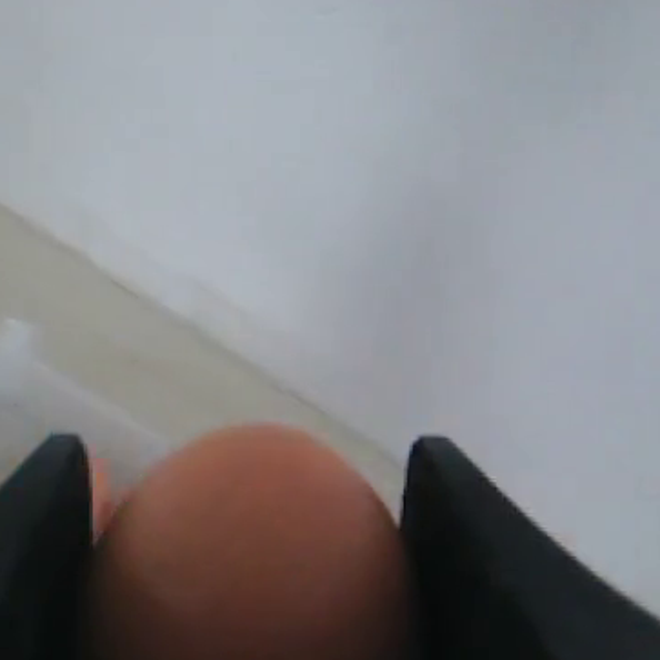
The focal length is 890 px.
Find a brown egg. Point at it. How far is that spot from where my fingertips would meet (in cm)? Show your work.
Where the fingertips would meet: pixel (249, 500), depth: about 12.0 cm
Brown egg: pixel (250, 606), depth: about 9.1 cm
Ahead = object depth - fingertip depth = 9.1 - 12.0 = -2.9 cm
Right of the fingertips: about 0.0 cm
Down from the fingertips: about 0.3 cm
Total distance = sqrt(ahead^2 + right^2 + down^2) = sqrt((-2.9)^2 + 0.0^2 + 0.3^2) = 2.9 cm
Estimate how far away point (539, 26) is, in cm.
42.4
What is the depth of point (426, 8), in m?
0.45
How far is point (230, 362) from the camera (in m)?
0.67
